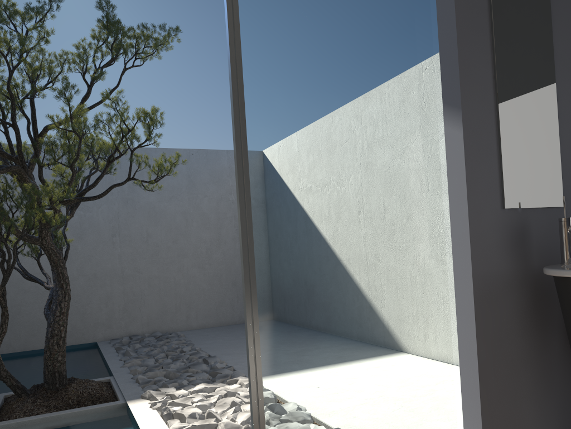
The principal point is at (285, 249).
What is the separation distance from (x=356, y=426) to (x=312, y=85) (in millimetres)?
1251

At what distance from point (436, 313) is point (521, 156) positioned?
0.74m

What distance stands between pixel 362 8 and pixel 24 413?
3643 mm

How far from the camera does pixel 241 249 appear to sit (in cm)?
164

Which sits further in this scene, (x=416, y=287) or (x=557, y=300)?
(x=557, y=300)

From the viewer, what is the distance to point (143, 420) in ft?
11.1

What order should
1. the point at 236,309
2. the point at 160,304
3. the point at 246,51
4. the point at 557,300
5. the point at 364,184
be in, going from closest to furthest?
the point at 246,51 < the point at 364,184 < the point at 557,300 < the point at 160,304 < the point at 236,309

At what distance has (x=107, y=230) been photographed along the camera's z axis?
701 cm

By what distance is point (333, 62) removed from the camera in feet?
5.96

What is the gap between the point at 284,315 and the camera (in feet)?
5.59

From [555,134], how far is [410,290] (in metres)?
0.96

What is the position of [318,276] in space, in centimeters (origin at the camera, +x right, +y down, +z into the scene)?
(12, 9, 176)

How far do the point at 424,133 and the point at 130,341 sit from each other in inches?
221

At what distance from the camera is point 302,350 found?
173cm

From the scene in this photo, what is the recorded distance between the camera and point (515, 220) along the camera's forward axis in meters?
2.02

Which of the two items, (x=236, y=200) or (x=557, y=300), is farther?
(x=236, y=200)

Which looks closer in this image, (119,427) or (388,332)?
(388,332)

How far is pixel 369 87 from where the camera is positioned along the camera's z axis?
74.0 inches

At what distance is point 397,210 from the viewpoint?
1917 millimetres

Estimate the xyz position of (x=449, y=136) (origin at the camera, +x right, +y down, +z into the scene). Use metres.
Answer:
(0.66, -0.46, 1.98)

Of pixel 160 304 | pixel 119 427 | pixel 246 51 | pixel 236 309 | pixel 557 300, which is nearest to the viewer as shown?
pixel 246 51

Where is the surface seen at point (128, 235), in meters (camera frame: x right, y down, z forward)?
(-2.27, -0.22, 7.13)

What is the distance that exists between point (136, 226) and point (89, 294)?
1156 mm
